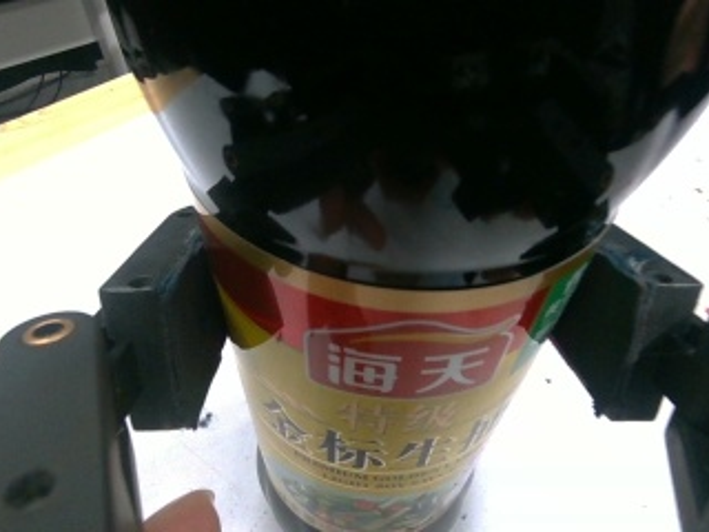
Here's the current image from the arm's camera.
Between the spot at pixel (353, 275) and the spot at pixel (72, 220), how far is it?
Options: 653 millimeters | 299 millimeters
299 millimeters
Can you see whether the spot at pixel (240, 304) or the spot at pixel (72, 220) is farther from the camera?
Options: the spot at pixel (240, 304) | the spot at pixel (72, 220)
the spot at pixel (72, 220)
Taking depth into account, what's the distance between the spot at pixel (477, 193) and the spot at pixel (36, 366)?
Options: 216 millimeters | 115 millimeters | 62 millimeters | 405 millimeters
62 millimeters
How long would a straight line from the spot at pixel (240, 304) to the spot at pixel (497, 386) be?
Options: 28 millimeters | 45 millimeters | 11 millimeters | 18 millimeters
45 millimeters
